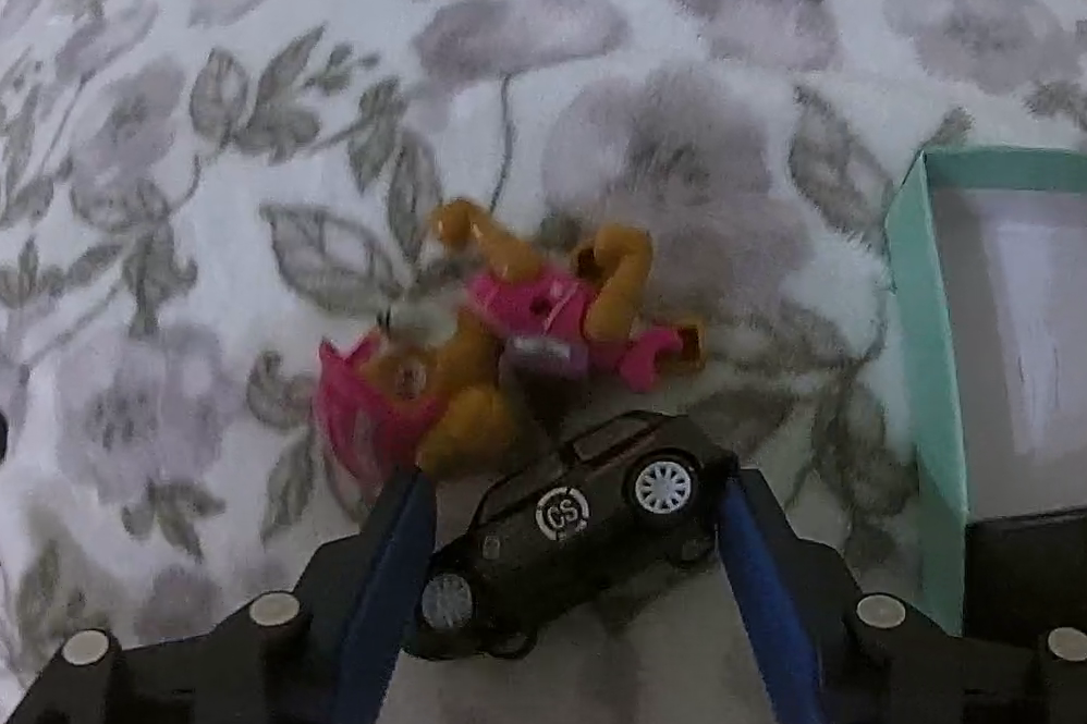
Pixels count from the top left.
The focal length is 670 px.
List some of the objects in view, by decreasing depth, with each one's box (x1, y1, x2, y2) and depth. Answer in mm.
1. pink and orange toy figure: [431, 199, 704, 392]; 136 mm
2. pink and orange toy figure: [314, 316, 520, 498]; 121 mm

